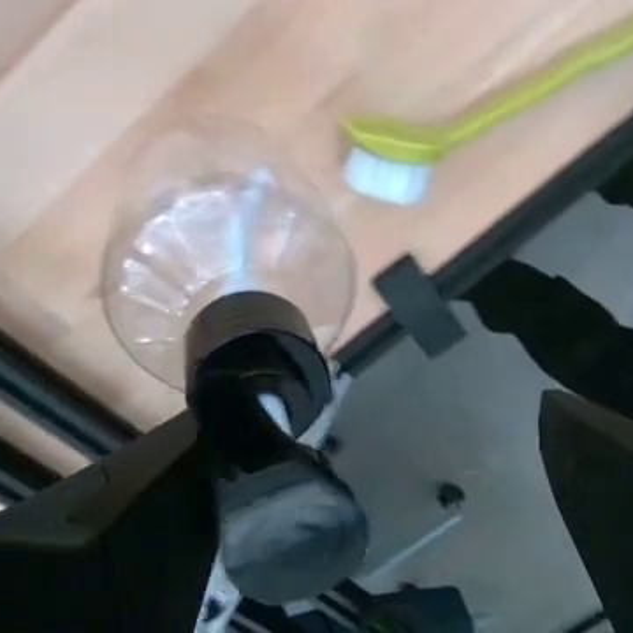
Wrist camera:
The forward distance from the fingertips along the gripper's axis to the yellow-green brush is 14.9cm.
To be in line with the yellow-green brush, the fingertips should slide 1.4cm right.
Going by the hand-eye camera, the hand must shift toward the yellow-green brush up.
